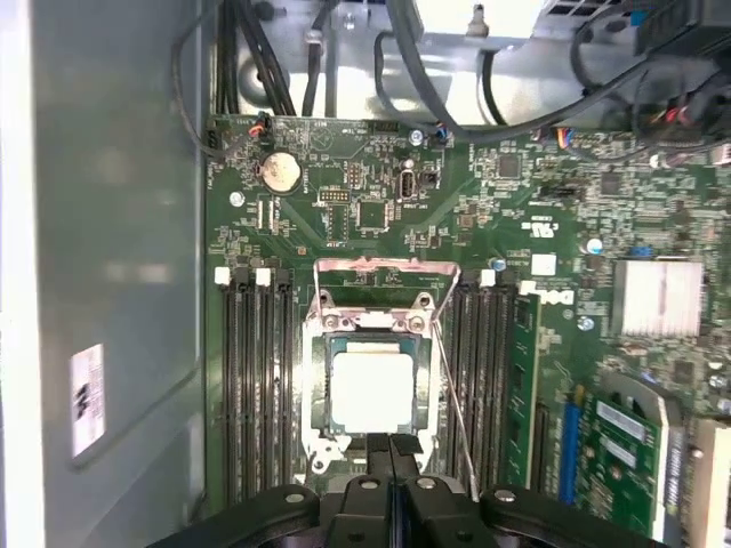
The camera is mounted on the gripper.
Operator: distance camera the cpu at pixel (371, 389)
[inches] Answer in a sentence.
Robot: The distance from the camera to the cpu at pixel (371, 389) is 9.7 inches.
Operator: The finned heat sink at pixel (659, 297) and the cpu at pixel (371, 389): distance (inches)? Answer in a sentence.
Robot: The Euclidean distance from the finned heat sink at pixel (659, 297) to the cpu at pixel (371, 389) measures 6.6 inches.
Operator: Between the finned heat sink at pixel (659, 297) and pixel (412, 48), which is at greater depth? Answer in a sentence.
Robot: Ranking the finned heat sink at pixel (659, 297) and pixel (412, 48) by depth, the farther comes out as the finned heat sink at pixel (659, 297).
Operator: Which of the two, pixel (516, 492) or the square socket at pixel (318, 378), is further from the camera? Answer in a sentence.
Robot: Out of pixel (516, 492) and the square socket at pixel (318, 378), the one further from the camera is the square socket at pixel (318, 378).
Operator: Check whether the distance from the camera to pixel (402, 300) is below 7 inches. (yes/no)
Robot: No
